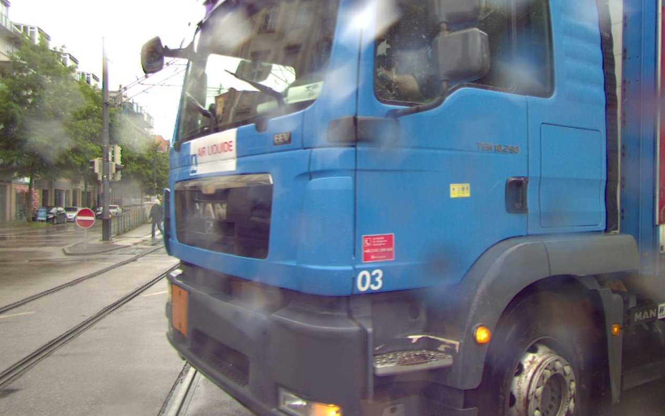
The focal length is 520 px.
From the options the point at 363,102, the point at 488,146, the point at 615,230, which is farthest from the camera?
the point at 615,230

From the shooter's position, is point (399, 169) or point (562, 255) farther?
point (562, 255)

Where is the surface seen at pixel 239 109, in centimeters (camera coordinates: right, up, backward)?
(-51, 52, -283)

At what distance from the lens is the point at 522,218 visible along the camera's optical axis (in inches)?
110

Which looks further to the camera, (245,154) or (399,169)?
(245,154)

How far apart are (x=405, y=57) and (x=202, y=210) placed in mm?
1588

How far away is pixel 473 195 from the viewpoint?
8.45 feet

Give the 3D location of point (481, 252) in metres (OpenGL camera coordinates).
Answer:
(0.73, -0.21, -2.59)

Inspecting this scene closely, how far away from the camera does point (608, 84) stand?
3400 mm

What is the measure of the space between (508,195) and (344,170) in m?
1.04

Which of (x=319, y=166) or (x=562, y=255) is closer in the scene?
(x=319, y=166)

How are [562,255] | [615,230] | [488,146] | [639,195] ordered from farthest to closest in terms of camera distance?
[639,195], [615,230], [562,255], [488,146]

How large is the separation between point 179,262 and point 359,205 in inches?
69.3

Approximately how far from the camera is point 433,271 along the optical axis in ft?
7.97

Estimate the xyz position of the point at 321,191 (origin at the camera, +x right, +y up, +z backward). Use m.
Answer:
(-0.05, 0.07, -2.25)

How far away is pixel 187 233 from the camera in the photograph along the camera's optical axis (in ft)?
11.3

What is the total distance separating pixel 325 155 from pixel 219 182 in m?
0.90

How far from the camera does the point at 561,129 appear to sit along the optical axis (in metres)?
2.99

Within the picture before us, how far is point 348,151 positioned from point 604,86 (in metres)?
2.14

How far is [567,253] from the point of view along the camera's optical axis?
2.91 meters

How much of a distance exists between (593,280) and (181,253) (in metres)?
2.64

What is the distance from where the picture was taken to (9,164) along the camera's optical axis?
36.6 meters

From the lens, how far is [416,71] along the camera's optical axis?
258 centimetres
